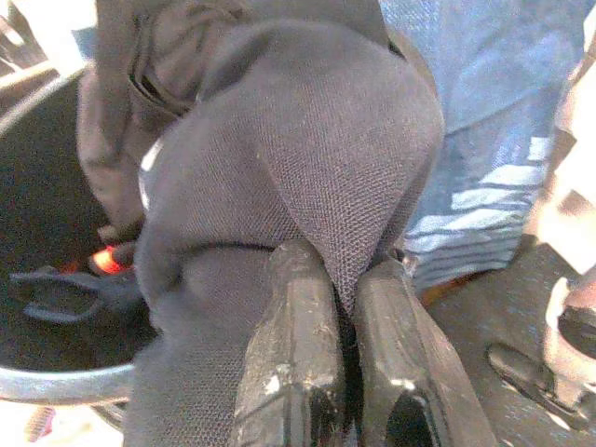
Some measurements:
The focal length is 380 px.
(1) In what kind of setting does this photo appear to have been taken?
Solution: A cluttered area with clothing
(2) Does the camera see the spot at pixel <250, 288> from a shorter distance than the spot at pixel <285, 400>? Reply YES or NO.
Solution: NO
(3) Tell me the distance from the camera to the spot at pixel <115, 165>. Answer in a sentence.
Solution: The estimated depth of the spot at pixel <115, 165> from the camera is 23.8 centimetres.
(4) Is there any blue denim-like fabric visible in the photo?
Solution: Yes, there is.
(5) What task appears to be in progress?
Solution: The gripper appears to be holding and moving a piece of dark fabric.
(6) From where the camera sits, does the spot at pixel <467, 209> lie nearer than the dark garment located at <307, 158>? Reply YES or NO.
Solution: NO
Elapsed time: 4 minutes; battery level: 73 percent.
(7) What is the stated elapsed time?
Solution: The stated elapsed time is 4 minutes.
